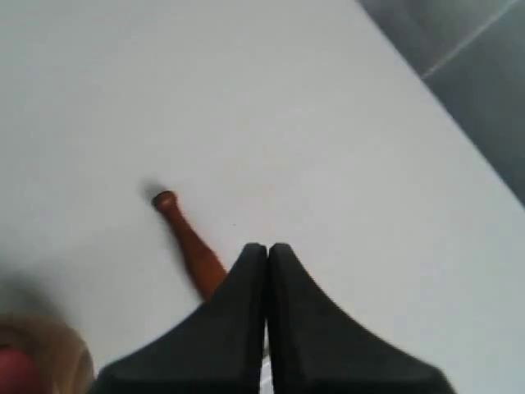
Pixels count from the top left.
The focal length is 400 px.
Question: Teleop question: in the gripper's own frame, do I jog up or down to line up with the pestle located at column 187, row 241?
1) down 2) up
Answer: 1

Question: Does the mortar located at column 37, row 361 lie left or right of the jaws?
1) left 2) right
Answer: 1

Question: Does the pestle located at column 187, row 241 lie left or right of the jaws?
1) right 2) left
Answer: 2

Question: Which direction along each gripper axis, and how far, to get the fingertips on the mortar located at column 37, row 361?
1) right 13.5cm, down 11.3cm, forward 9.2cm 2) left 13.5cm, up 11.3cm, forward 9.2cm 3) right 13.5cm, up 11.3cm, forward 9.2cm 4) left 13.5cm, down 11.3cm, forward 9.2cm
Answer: 4

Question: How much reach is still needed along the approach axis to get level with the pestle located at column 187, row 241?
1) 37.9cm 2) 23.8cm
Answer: 2

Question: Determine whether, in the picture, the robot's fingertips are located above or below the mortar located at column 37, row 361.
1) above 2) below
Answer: 1

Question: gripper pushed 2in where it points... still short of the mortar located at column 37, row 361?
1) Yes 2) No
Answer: 1

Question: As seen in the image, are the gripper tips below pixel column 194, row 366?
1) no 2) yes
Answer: 1

